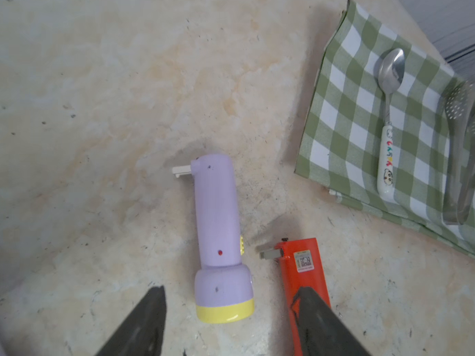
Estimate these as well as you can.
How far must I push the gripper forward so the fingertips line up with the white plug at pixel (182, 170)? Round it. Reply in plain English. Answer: 0.11 m along the approach axis.
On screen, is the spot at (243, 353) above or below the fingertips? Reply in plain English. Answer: The spot at (243, 353) appears below the fingertips in the image.
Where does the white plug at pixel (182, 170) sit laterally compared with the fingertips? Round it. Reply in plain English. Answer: Looks like 0.04 m left.
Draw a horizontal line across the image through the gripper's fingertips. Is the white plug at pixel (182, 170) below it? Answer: No.
